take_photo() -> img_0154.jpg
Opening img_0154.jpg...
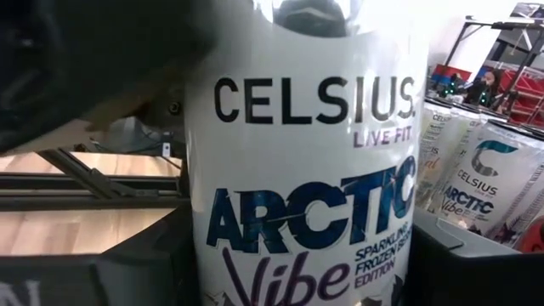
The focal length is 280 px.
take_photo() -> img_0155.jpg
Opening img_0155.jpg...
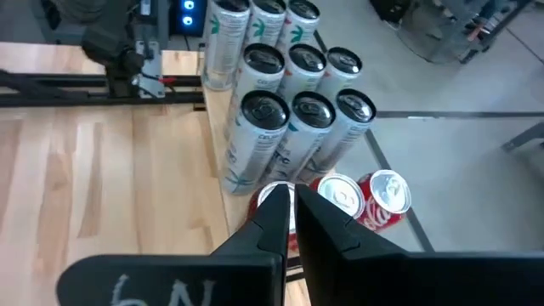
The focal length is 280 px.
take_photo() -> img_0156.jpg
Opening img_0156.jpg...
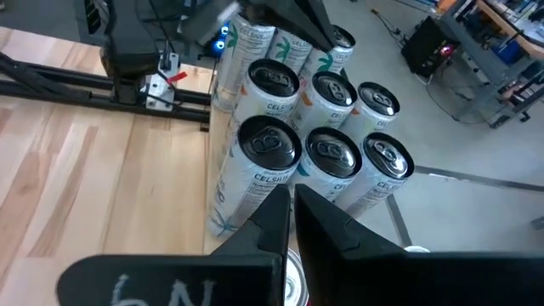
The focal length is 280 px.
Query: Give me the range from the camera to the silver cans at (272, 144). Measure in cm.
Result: 21.9 centimetres
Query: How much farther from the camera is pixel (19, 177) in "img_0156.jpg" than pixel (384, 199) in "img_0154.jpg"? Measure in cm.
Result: 35.6 centimetres
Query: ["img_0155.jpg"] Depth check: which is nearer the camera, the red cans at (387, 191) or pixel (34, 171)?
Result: the red cans at (387, 191)
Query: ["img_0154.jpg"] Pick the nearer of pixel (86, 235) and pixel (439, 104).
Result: pixel (439, 104)
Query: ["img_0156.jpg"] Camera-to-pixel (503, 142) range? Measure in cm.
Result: 284.6 centimetres
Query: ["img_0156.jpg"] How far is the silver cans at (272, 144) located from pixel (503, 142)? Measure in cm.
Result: 357.9 centimetres
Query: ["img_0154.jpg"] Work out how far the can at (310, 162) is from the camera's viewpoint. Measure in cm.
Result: 5.5 centimetres
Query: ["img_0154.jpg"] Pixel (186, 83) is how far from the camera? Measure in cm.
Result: 6.2 centimetres
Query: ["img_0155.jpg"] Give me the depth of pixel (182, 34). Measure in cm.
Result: 203.0 centimetres
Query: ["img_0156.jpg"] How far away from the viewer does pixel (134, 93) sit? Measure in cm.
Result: 53.2 centimetres
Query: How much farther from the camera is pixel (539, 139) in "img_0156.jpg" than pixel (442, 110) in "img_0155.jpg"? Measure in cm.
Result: 70.4 centimetres
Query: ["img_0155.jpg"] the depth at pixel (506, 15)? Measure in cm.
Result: 270.6 centimetres
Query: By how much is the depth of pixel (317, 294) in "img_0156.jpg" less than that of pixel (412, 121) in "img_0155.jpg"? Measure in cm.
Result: 216.7 centimetres
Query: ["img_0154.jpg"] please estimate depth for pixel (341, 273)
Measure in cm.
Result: 5.9 centimetres
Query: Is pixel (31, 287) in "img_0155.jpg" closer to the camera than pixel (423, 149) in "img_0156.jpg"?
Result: yes
